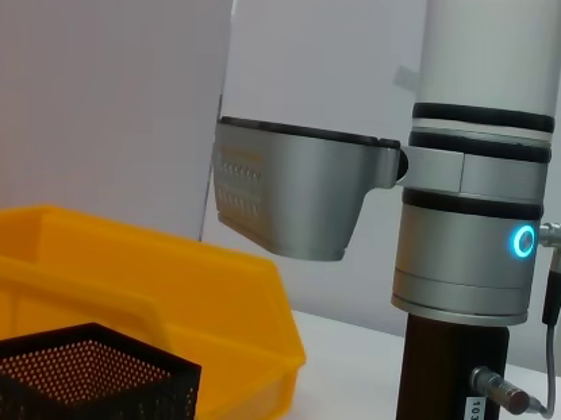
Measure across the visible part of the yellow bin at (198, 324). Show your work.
True span ≈ 23.4 cm
Opposite edges: (4, 211), (280, 417)
Span in the image = √((280 - 4)² + (417 - 211)²) = 344 px
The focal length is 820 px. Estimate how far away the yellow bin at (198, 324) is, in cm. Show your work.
Distance from the camera = focal length · true span / span in the image = 820 · 23.4 / 344 = 55.8 cm
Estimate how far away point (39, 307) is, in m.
0.447
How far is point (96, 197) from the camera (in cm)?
71.5
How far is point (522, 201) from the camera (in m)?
0.341
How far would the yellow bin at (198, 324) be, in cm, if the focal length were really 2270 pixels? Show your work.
Distance from the camera = focal length · true span / span in the image = 2270 · 23.4 / 344 = 154.4 cm
